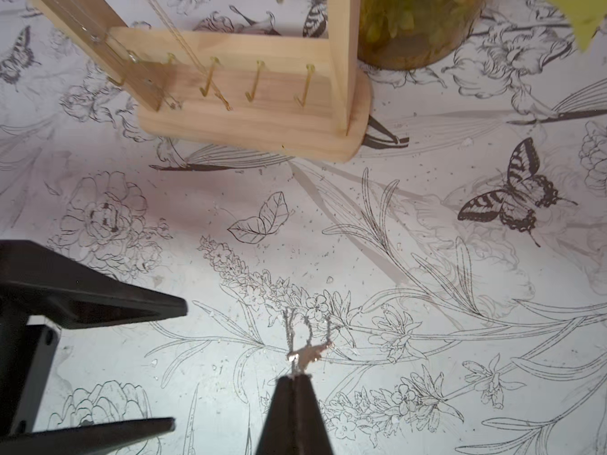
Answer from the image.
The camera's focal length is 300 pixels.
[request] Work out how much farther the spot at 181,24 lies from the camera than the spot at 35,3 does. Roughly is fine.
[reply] 15 centimeters
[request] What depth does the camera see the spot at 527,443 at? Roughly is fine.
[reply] 25 centimeters
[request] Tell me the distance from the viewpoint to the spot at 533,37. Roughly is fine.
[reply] 29 centimeters
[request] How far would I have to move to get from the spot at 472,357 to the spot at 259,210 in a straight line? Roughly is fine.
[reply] 23 centimeters
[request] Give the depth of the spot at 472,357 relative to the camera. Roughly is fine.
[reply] 26 centimeters
